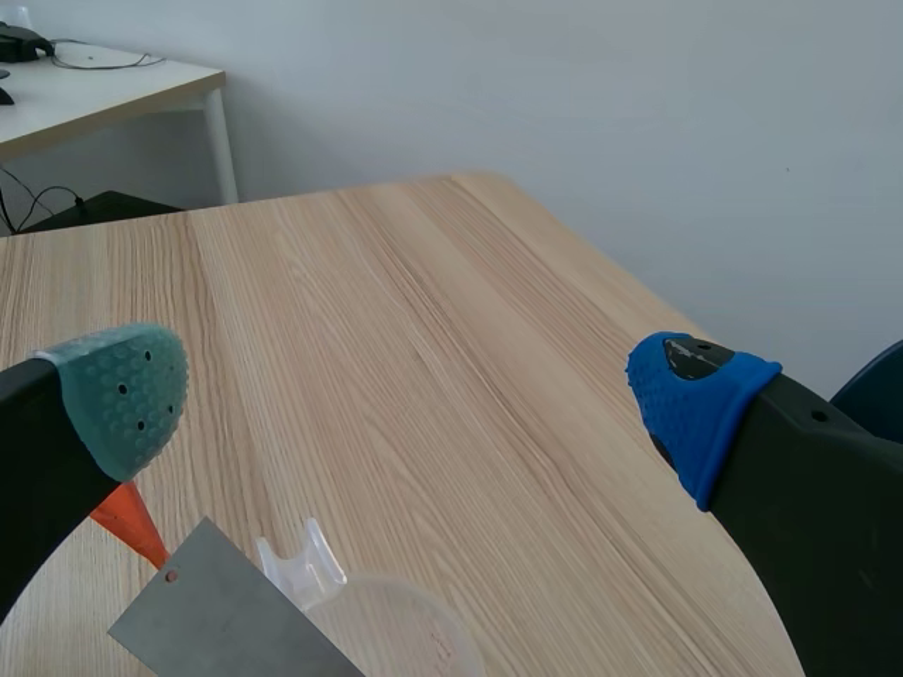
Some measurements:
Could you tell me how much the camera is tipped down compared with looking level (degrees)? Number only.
40
